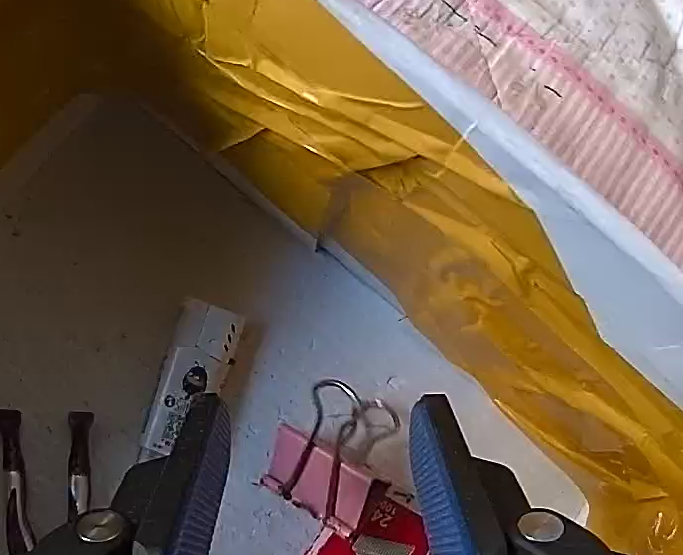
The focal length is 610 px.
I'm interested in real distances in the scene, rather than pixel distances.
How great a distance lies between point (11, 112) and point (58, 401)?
89 millimetres

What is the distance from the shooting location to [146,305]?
183 millimetres

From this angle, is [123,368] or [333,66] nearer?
[333,66]

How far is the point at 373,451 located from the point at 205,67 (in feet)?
0.40

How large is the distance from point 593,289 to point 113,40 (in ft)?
0.42

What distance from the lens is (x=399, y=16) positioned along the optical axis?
0.703ft

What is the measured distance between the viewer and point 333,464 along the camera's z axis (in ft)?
0.55

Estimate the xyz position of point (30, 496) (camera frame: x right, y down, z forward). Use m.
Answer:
(-0.098, 0.071, 0.168)

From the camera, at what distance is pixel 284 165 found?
0.14 meters

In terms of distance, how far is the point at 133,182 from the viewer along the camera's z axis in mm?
188

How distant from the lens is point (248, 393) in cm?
18.1

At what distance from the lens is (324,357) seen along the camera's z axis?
0.609 feet

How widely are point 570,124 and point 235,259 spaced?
0.13 metres

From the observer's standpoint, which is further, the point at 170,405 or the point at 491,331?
the point at 170,405

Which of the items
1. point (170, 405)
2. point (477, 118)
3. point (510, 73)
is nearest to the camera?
point (477, 118)

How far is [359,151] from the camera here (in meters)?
0.11

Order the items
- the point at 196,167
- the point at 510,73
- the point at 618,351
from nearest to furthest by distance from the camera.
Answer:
the point at 618,351
the point at 196,167
the point at 510,73

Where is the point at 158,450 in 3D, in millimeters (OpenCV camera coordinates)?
(-52, 50, 166)

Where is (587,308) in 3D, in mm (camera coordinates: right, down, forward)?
(41, 5, 97)

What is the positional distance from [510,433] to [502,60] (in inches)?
5.30

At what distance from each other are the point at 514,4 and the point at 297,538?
8.29 inches

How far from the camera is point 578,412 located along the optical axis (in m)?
0.14

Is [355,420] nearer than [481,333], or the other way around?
[481,333]
